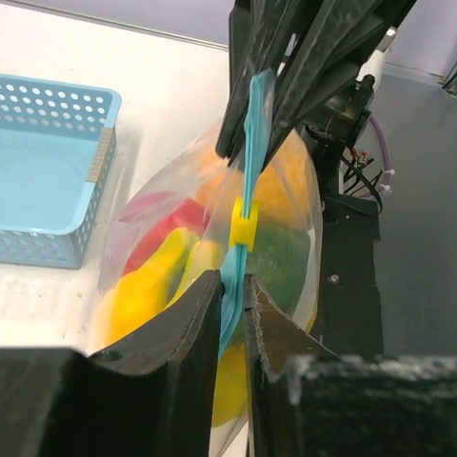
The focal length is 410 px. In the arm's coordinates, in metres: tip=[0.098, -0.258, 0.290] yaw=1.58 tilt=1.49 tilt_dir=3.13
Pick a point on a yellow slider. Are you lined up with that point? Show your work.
Yellow slider: at (243, 226)
Where the gripper would land if it went straight down: (232, 280)
Gap right in the image ≈ 0.001 m
Gap up in the image ≈ 0.010 m
Image right, in the arm's axes = (cos(yaw), sin(yaw)) = (cos(1.58), sin(1.58)) = (-0.009, 1.000)
Image up, in the arm's axes = (-sin(yaw), cos(yaw)) = (-1.000, -0.009)
Move = gap right × image right + gap up × image up = 0.001 × (-0.009, 1.000) + 0.010 × (-1.000, -0.009) = (-0.010, 0.001) m
Target = tip + move = (0.098, -0.258) + (-0.010, 0.001) = (0.088, -0.257) m
Length of the move = √((-0.010)² + 0.001²) = 0.010 m
Lined up (within 0.02 m)? 0.010 < 0.02, so yes
